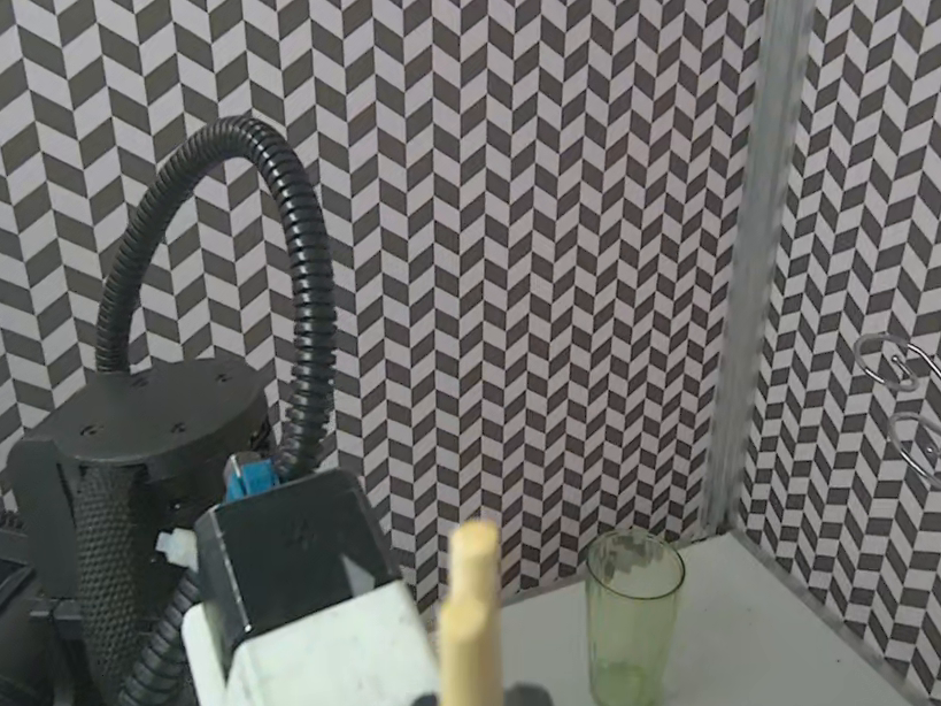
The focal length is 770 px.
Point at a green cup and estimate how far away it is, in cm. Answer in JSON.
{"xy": [633, 568], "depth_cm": 70.6}
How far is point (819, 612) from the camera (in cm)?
78.0
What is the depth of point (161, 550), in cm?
20.5
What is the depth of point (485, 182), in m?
0.670
